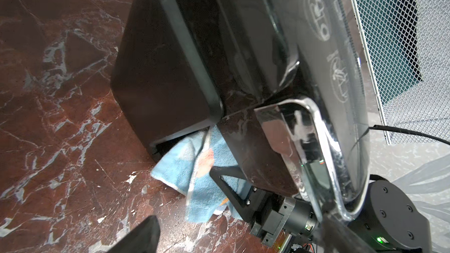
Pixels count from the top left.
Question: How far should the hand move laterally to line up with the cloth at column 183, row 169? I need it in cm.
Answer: 7.4 to the left

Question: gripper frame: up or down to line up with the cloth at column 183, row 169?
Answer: down

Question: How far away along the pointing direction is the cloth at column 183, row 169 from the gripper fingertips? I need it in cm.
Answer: 11.4

